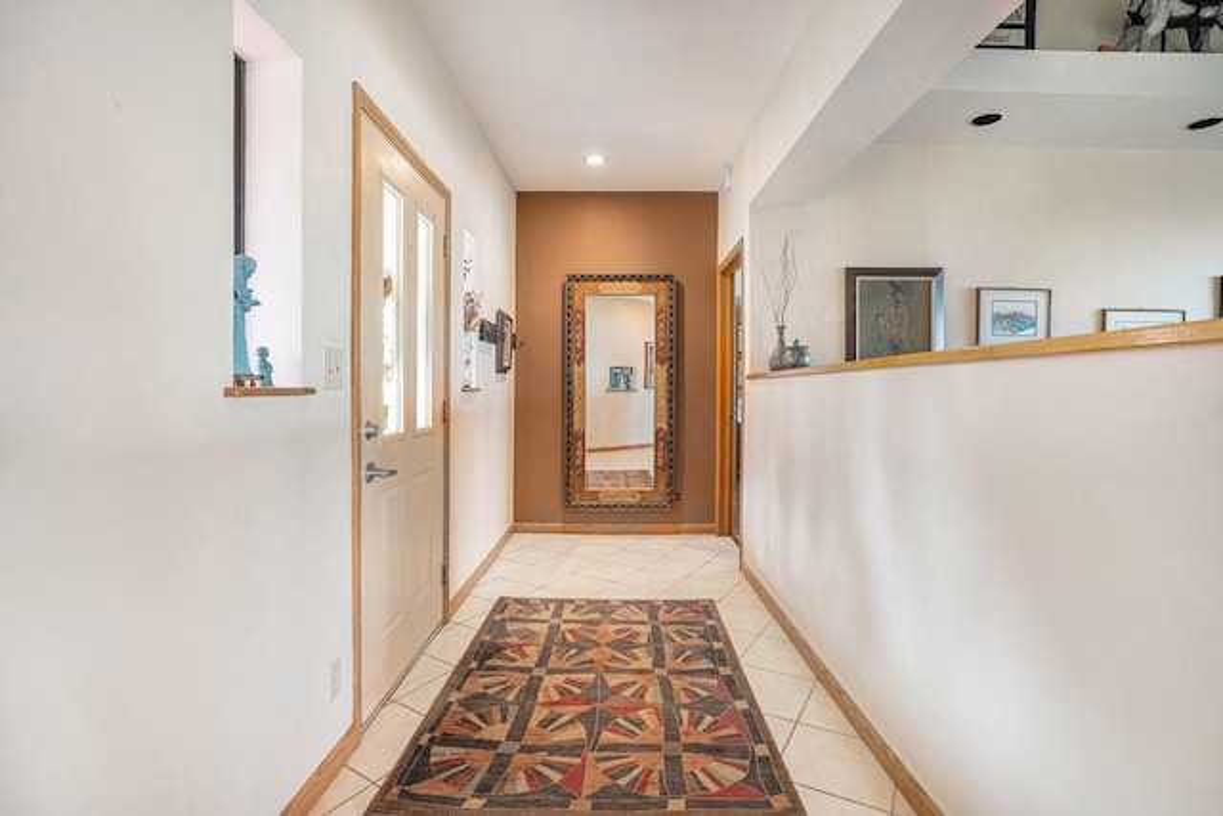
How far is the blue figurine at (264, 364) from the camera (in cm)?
134.0
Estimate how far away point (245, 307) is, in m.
1.232
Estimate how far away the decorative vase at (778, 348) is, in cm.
311.8
